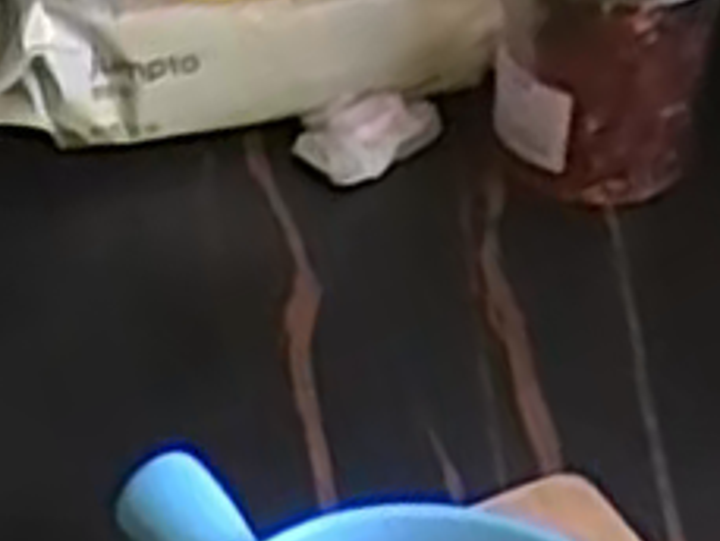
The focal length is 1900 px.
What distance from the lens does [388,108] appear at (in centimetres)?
83.1

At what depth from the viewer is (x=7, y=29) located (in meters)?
0.777

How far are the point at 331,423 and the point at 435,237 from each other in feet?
0.337

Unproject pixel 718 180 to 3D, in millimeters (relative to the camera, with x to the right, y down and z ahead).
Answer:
(154, -39, 842)

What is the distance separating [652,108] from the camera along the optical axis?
0.772m

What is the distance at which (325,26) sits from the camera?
805 mm

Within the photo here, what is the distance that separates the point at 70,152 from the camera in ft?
2.617

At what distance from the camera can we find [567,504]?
0.664 meters

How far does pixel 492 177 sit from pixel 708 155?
0.346 feet

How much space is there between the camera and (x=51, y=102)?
30.54 inches

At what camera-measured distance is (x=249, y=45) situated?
795 mm

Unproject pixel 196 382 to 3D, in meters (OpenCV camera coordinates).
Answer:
(-0.061, 0.042, 0.707)

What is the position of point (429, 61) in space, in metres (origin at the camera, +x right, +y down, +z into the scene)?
(0.029, -0.090, 0.825)

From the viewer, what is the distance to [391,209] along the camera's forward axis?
30.99 inches
